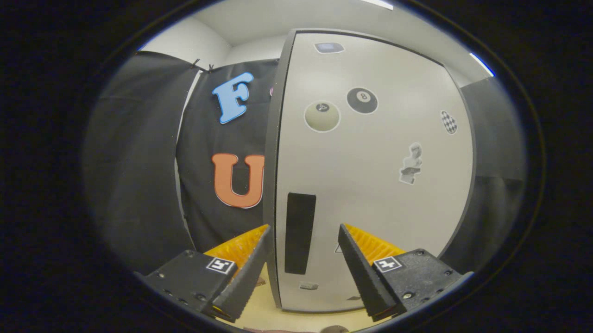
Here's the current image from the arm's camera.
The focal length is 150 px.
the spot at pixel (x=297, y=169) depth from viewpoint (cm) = 18.9
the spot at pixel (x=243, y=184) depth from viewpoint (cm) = 69.8
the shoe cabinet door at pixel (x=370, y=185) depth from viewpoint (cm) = 18.0
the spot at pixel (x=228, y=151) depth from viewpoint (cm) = 71.3
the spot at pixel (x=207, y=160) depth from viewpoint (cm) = 71.3
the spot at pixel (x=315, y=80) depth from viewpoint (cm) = 17.8
